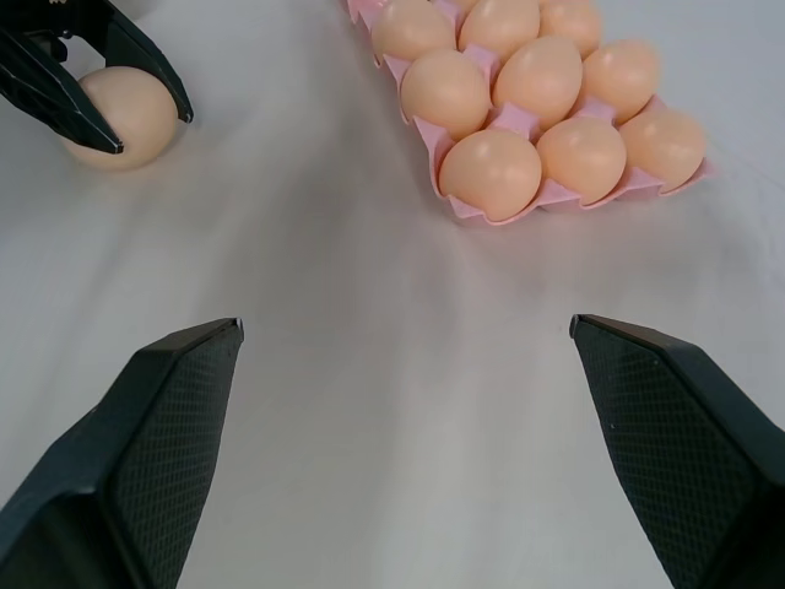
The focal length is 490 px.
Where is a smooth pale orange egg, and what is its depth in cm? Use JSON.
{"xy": [541, 76], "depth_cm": 23.0}
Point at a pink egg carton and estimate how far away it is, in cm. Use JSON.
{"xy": [635, 184], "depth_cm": 21.7}
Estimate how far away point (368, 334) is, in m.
0.202
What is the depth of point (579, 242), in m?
0.239
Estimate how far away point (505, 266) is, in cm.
22.8
